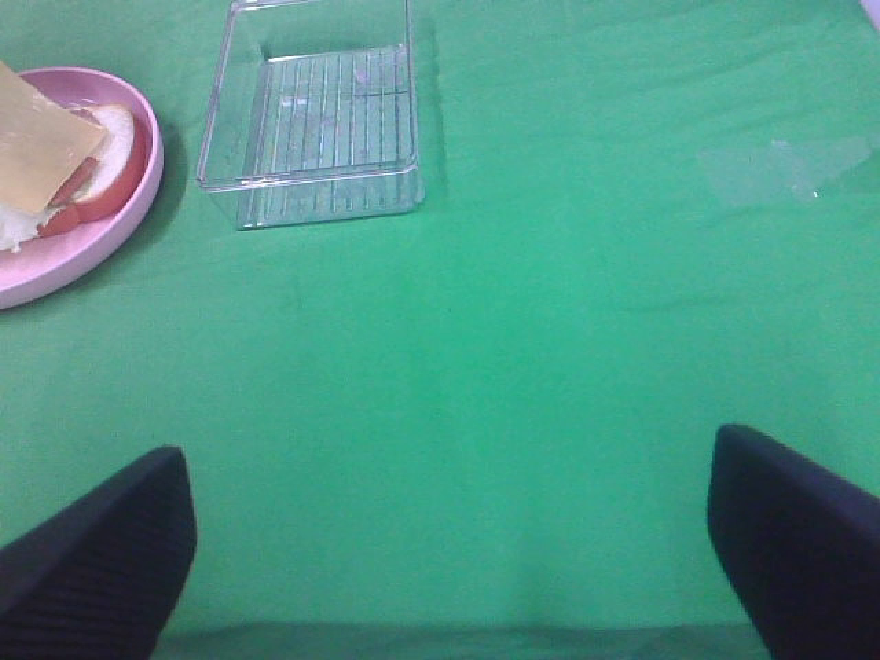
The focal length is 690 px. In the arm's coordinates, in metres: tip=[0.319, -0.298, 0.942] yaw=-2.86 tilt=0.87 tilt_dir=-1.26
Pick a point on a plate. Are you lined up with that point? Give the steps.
Plate: pixel (47, 264)
Spot straight below the gripper: (444, 606)
Offset right in the image ≈ -0.242 m
Offset up in the image ≈ 0.199 m
Image right, in the arm's axes = (cos(yaw), sin(yaw)) = (cos(-2.86), sin(-2.86)) = (-0.961, -0.278)
Image up, in the arm's axes = (-sin(yaw), cos(yaw)) = (0.278, -0.961)
Move = offset right × image right + offset up × image up = -0.242 × (-0.961, -0.278) + 0.199 × (0.278, -0.961) = (0.288, -0.124) m
New position = tip + move = (0.319, -0.298) + (0.288, -0.124) = (0.607, -0.422) m
Length of the move = √(0.288² + (-0.124)²) = 0.314 m
Lined up (within 0.02 m)? 0.314 ≥ 0.02, so no
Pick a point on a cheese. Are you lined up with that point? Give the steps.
Cheese: pixel (47, 140)
Spot straight below the gripper: (444, 606)
Offset right in the image ≈ -0.254 m
Offset up in the image ≈ 0.283 m
Image right, in the arm's axes = (cos(yaw), sin(yaw)) = (cos(-2.86), sin(-2.86)) = (-0.961, -0.278)
Image up, in the arm's axes = (-sin(yaw), cos(yaw)) = (0.278, -0.961)
Move = offset right × image right + offset up × image up = -0.254 × (-0.961, -0.278) + 0.283 × (0.278, -0.961) = (0.323, -0.201) m
New position = tip + move = (0.319, -0.298) + (0.323, -0.201) = (0.642, -0.499) m
Length of the move = √(0.323² + (-0.201)²) = 0.380 m
Lined up (within 0.02 m)? 0.380 ≥ 0.02, so no
